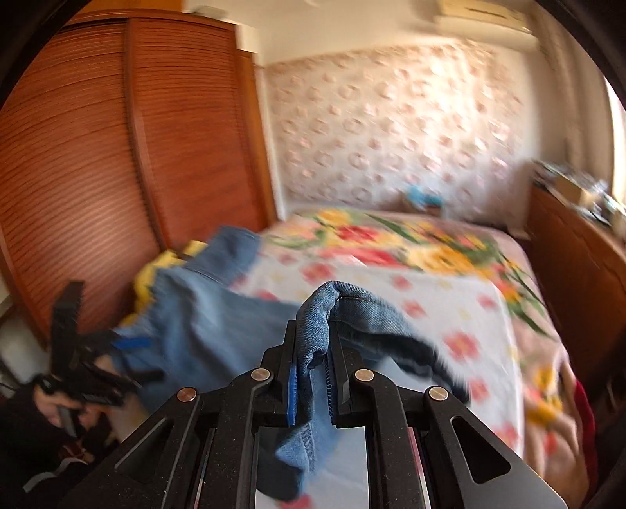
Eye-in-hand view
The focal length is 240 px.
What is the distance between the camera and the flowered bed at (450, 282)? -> About 0.349m.
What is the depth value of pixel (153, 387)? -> Looks like 0.229m.
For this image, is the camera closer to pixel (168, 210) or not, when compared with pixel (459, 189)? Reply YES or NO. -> YES
